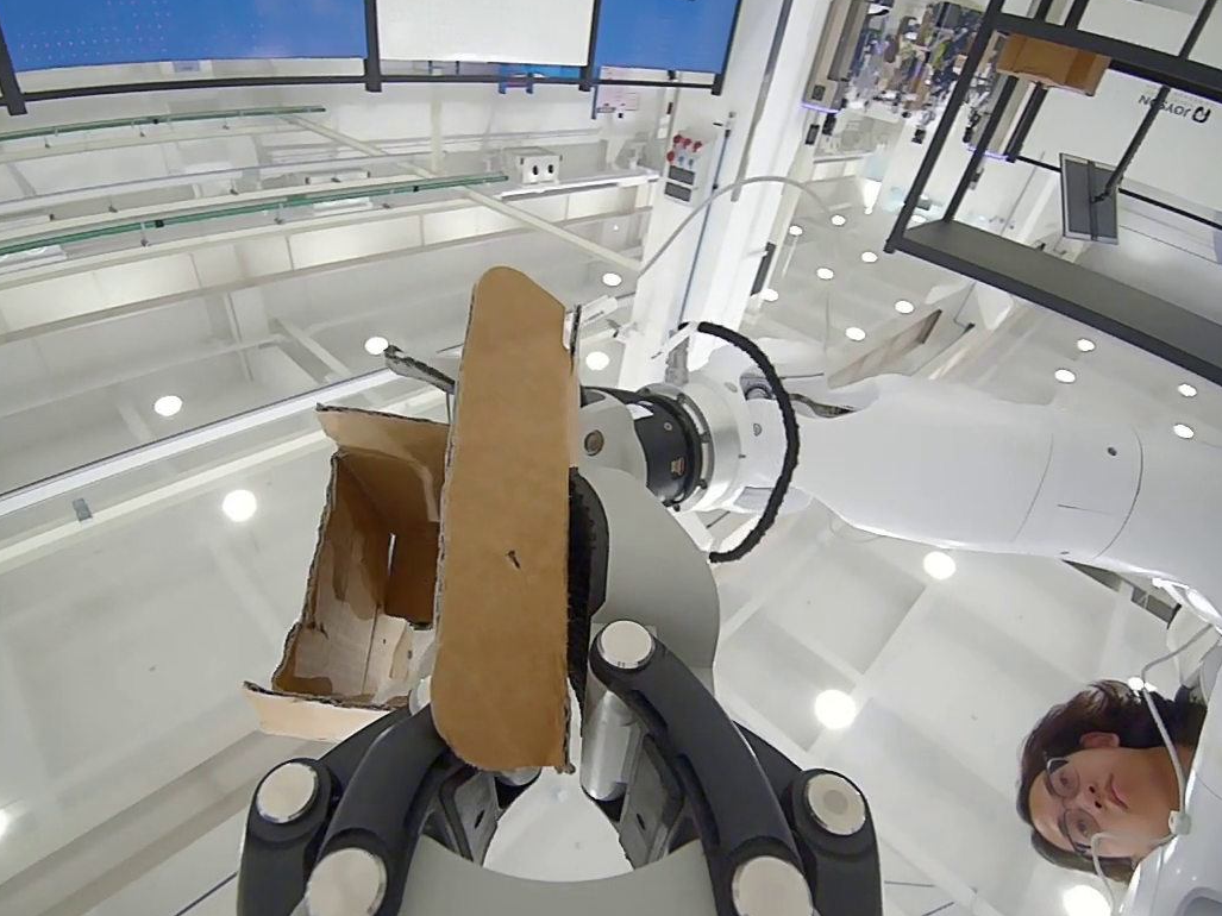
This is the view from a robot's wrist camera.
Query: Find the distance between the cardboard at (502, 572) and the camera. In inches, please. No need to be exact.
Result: about 3 in
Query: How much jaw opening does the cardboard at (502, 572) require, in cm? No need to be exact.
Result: about 2 cm
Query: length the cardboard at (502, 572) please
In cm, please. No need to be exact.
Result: about 9 cm
